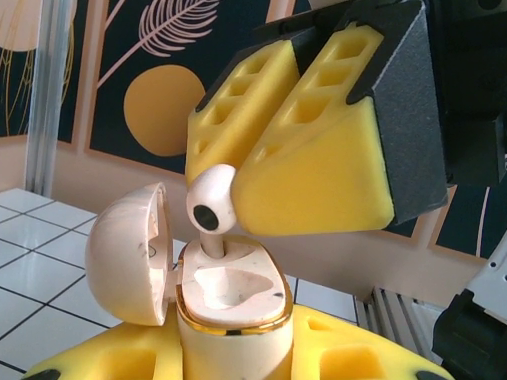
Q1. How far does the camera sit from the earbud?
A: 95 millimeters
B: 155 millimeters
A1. A

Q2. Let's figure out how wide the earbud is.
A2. 11 millimeters

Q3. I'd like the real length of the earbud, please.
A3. 17 millimeters

